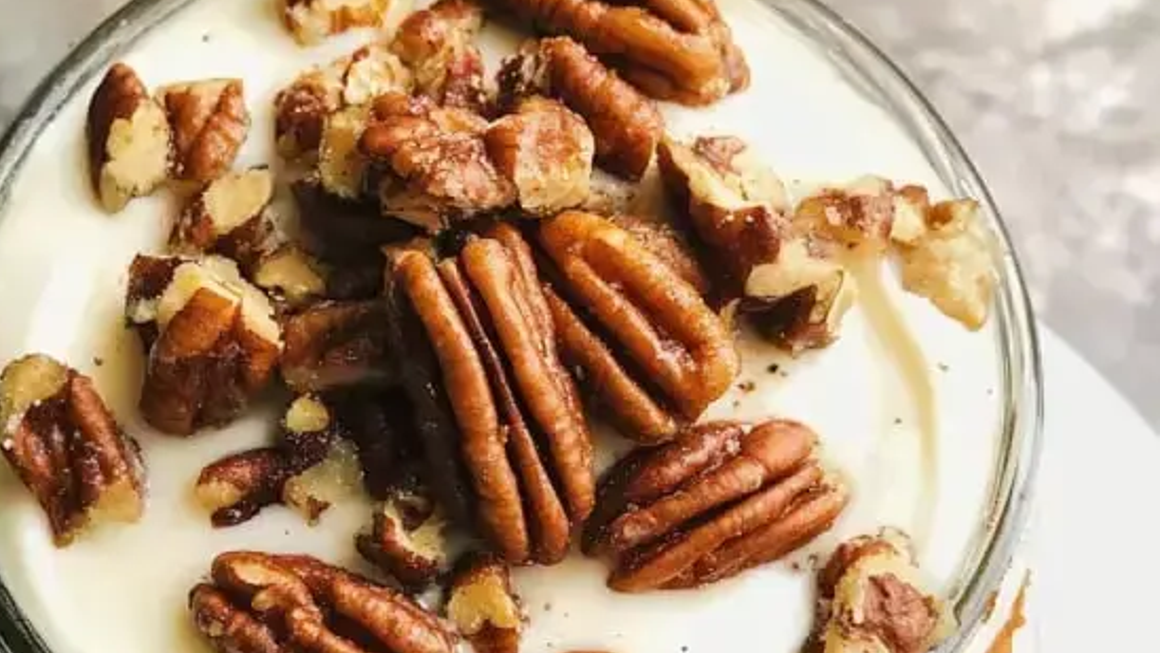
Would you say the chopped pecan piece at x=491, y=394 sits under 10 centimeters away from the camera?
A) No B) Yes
A
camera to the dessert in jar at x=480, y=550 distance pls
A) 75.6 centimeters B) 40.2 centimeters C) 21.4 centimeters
C
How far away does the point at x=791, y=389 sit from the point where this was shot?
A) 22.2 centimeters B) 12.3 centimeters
A
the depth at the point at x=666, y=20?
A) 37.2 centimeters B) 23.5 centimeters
B
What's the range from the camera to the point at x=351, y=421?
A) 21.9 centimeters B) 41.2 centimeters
A
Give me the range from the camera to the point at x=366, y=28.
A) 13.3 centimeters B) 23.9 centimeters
B
